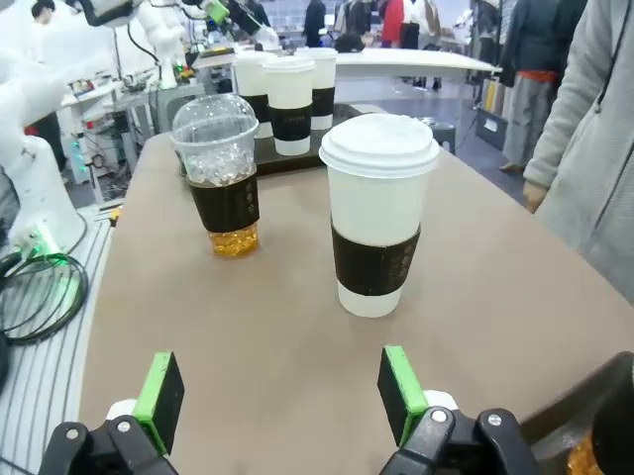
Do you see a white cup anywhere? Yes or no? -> yes
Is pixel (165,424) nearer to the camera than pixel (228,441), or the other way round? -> Looks like pixel (165,424).
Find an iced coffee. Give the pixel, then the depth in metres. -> (220,174), 0.34 meters
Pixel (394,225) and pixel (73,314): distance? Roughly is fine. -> roughly 0.56 meters
